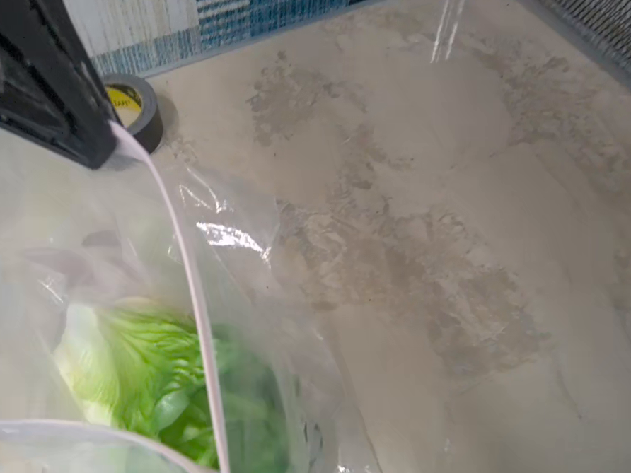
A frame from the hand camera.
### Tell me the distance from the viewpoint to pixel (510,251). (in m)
0.430

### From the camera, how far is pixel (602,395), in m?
0.362

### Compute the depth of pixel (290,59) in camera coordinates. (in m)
0.573

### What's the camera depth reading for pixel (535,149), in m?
0.500

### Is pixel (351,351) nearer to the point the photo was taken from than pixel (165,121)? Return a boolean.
True

